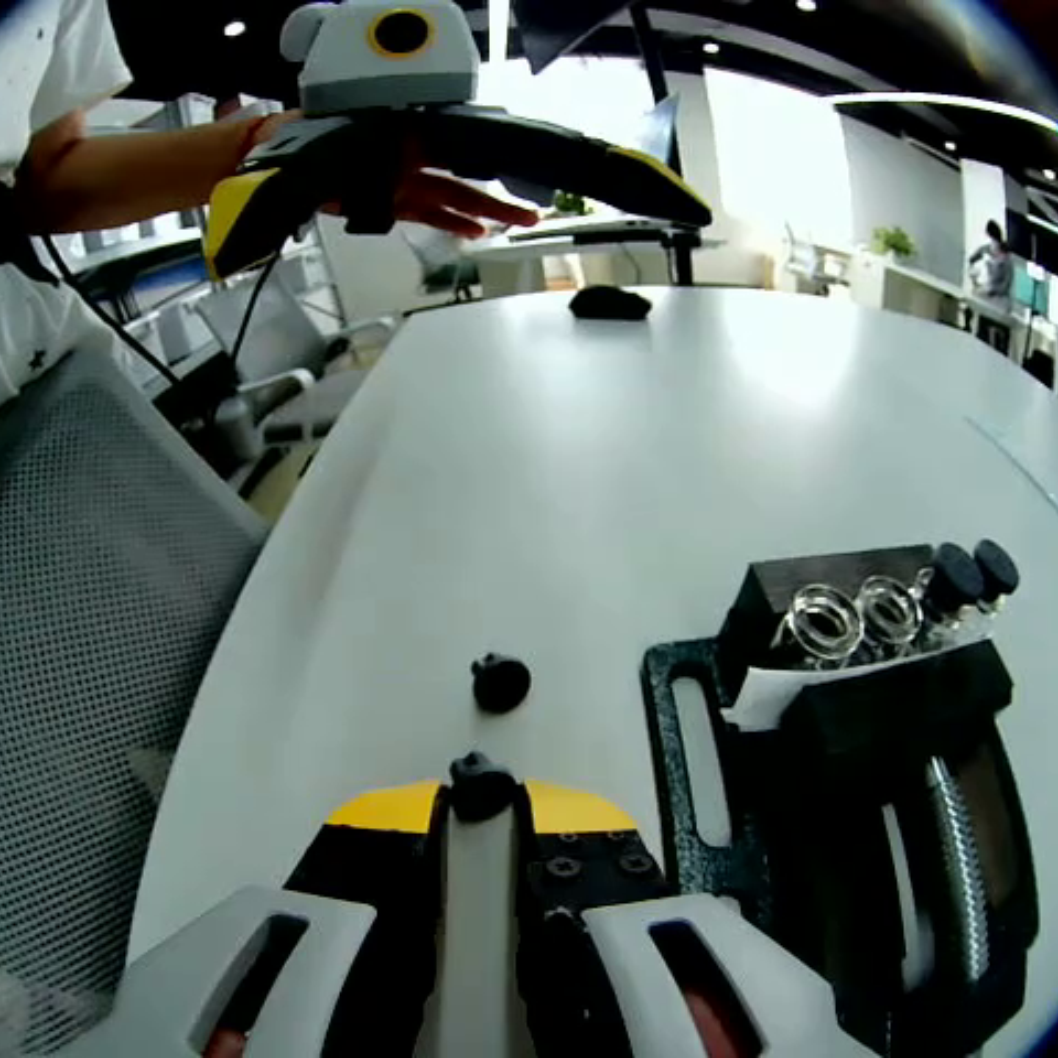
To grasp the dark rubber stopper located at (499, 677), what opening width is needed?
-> 17 millimetres.
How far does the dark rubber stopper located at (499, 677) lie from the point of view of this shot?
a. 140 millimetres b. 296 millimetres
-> a. 140 millimetres
